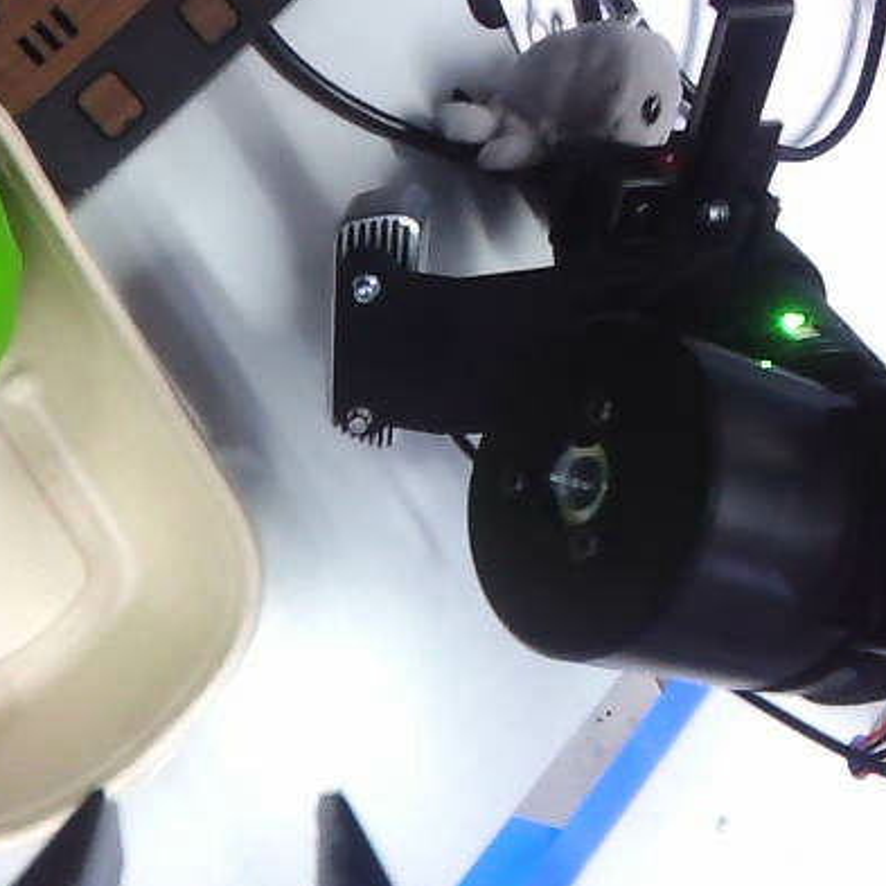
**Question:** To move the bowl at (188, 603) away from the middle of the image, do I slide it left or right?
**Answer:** Left.

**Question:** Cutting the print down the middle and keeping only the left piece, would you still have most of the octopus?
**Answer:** No.

